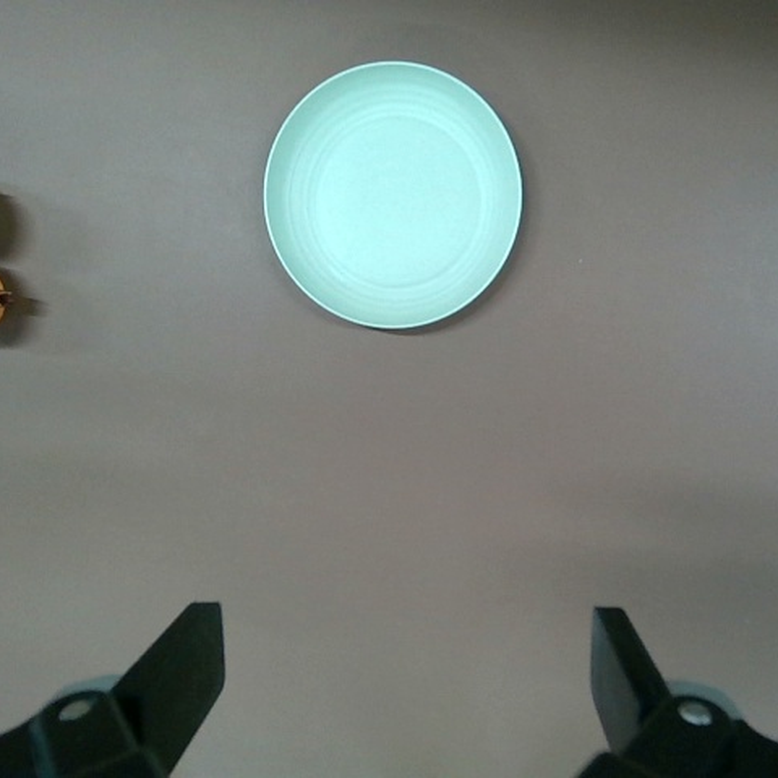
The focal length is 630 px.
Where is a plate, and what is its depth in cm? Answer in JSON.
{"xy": [394, 179], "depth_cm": 56.7}
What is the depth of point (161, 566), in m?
0.632
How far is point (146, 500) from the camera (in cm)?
62.4
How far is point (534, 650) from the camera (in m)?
0.621
